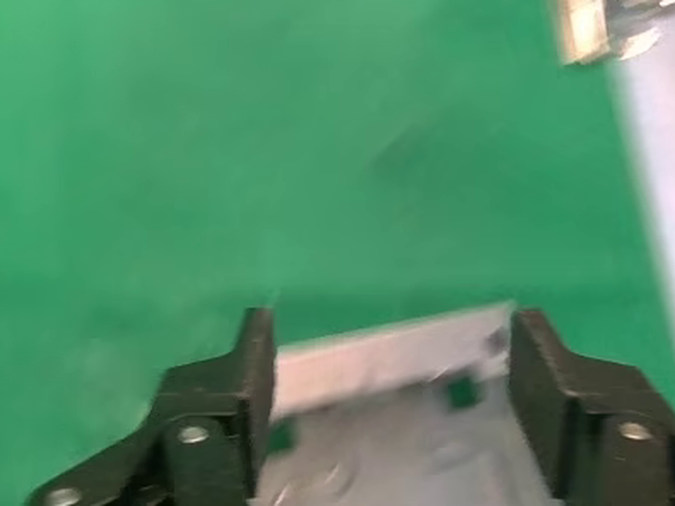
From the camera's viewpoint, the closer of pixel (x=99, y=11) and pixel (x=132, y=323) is pixel (x=132, y=323).
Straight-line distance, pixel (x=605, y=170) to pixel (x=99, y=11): 23 cm.
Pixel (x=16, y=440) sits 25 cm from the camera.
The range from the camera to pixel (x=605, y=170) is 34 cm.
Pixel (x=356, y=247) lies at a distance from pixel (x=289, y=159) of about 5 cm.
